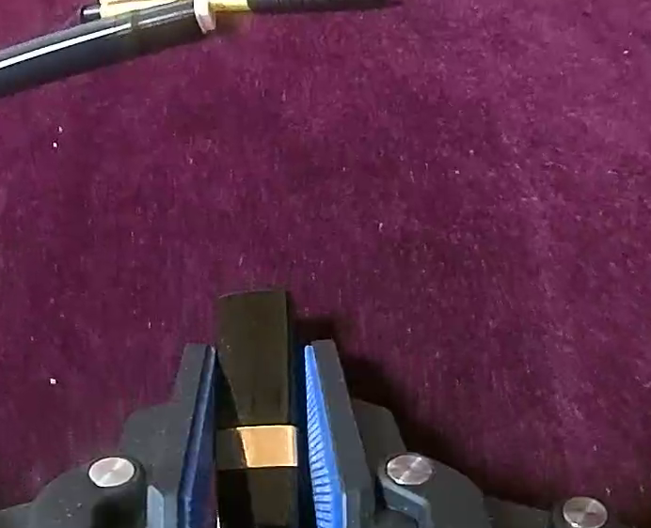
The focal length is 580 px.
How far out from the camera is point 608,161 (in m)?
0.147

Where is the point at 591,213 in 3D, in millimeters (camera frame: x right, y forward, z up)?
(70, 140, 12)

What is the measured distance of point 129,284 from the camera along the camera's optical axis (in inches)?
5.99

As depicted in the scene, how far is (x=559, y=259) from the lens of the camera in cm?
13.6

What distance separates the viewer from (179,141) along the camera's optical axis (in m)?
0.175

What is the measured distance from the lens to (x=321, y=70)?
0.594 feet

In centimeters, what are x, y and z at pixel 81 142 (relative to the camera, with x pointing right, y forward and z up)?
(-8.4, 18.4, 4.1)

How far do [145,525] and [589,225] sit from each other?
123 millimetres

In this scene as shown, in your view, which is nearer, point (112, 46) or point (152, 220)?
point (152, 220)

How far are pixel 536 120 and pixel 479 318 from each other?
0.064 m

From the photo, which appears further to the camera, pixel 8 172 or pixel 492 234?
pixel 8 172

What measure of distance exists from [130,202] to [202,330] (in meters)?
0.051

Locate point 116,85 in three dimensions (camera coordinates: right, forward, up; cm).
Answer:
(-7.6, 19.5, 6.5)

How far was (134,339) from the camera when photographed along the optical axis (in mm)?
144

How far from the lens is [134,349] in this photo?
142 millimetres

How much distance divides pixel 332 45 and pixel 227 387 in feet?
0.409

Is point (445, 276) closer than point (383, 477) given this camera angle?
No

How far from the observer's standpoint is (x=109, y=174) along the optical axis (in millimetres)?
174

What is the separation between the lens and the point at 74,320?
149 mm

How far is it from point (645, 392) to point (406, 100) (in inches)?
4.20

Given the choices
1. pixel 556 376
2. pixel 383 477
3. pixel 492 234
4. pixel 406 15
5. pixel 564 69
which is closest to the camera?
pixel 383 477

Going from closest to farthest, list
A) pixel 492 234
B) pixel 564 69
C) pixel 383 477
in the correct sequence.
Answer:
pixel 383 477
pixel 492 234
pixel 564 69
